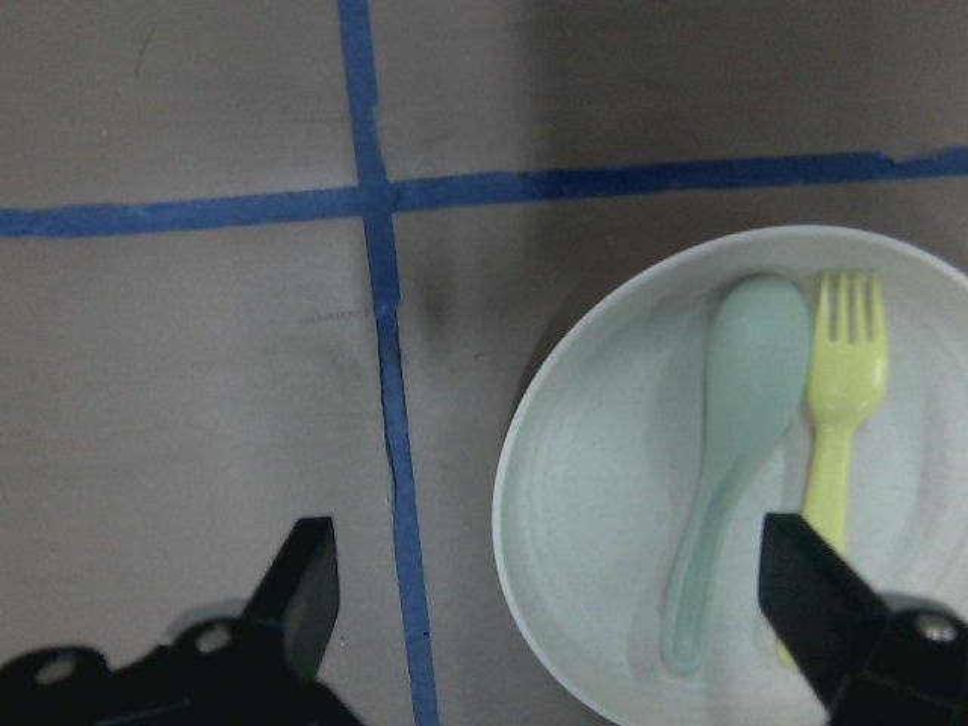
[request] In a 1x2 grid whose cells are indexed by increasing x, which cell contains the fork near [849, 366], column 1 or column 0?
[reply] Column 1
[request] Would a gripper entering from the left border of the photo reach the fork near [849, 366] sooner than one entering from the right border?
[reply] No
